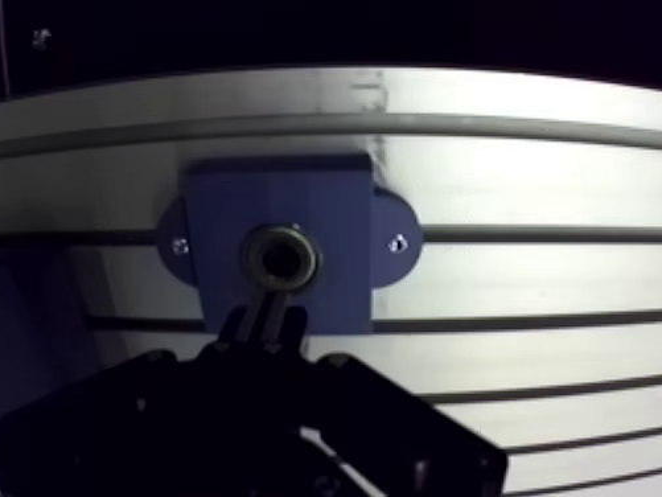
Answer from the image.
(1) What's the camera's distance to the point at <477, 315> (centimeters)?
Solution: Maybe 24.2 centimeters.
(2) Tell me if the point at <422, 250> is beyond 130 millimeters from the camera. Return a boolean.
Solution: true
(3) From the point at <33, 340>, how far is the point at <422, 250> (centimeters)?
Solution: Best guess: 22.3 centimeters.
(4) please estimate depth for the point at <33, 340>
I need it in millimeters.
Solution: 255 millimeters or so.
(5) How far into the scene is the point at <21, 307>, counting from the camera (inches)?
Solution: Its depth is about 9.7 inches.
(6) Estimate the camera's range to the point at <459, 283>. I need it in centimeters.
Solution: 23.5 centimeters from the camera.
